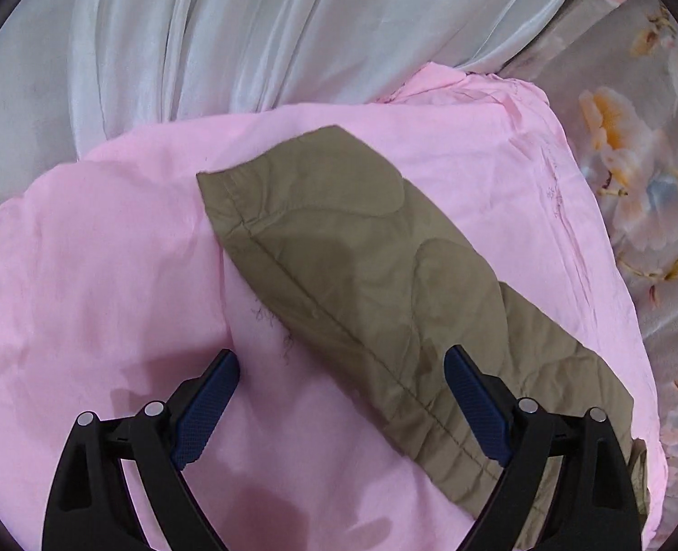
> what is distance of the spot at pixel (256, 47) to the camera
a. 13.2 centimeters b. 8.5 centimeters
a
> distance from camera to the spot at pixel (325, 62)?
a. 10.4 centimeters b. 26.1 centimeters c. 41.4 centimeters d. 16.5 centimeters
d
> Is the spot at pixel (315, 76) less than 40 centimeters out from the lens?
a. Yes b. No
a
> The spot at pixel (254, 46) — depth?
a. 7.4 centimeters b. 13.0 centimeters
b
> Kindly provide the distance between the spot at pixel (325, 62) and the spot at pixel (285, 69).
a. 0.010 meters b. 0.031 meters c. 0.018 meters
b
